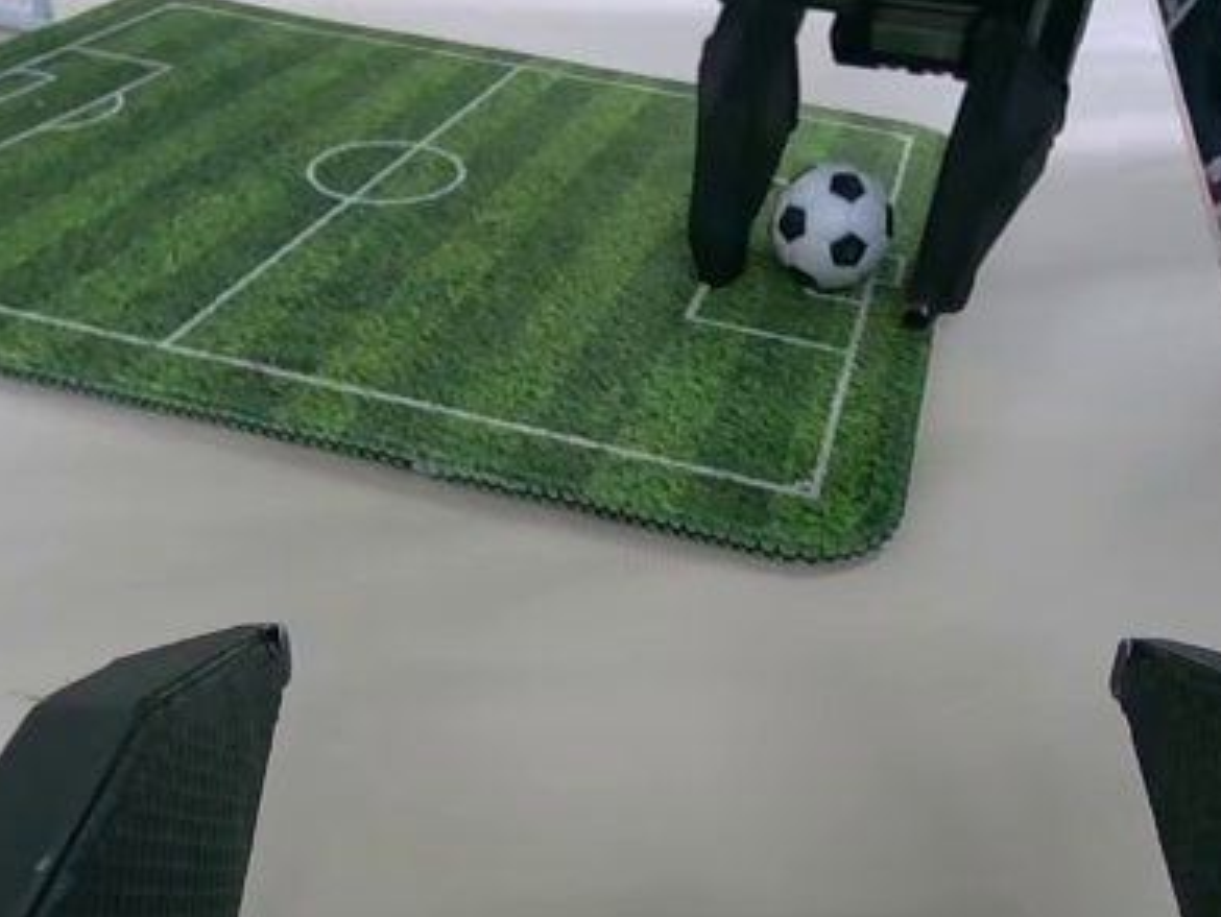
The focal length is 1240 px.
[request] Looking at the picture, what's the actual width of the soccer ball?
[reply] 23 millimeters
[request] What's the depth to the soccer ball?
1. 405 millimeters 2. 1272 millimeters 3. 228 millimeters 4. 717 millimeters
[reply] 3
